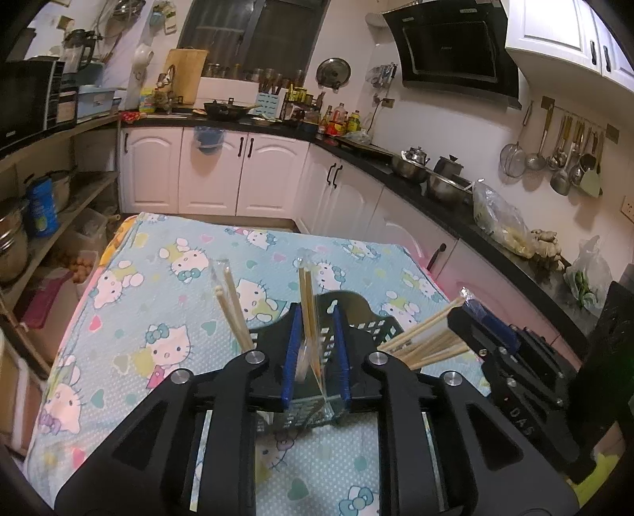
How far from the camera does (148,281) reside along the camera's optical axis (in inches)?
13.63

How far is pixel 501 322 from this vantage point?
135 millimetres

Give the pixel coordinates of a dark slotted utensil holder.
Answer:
(368, 329)

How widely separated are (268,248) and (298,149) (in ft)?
3.770

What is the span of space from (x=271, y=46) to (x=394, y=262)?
200.4 centimetres

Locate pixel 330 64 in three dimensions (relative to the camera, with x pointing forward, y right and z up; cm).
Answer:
(157.6, 11.7, 155.2)

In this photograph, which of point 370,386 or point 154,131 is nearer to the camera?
point 370,386

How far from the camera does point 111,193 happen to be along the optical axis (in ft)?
3.537

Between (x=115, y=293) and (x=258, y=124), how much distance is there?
4.453 feet

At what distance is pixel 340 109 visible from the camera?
1.613m

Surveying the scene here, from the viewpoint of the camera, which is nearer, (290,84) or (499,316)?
(499,316)

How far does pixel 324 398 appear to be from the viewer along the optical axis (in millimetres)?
179

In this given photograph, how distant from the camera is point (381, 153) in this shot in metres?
1.135

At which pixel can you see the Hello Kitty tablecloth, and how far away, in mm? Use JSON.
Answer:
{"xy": [158, 297], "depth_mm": 328}

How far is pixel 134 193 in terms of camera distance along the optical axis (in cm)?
120.2

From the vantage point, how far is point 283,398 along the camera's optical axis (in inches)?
2.54

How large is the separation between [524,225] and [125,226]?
38.85 inches

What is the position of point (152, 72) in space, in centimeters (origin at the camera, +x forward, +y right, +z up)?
(114.0, -123.4, 135.7)

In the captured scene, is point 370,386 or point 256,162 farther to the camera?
point 256,162
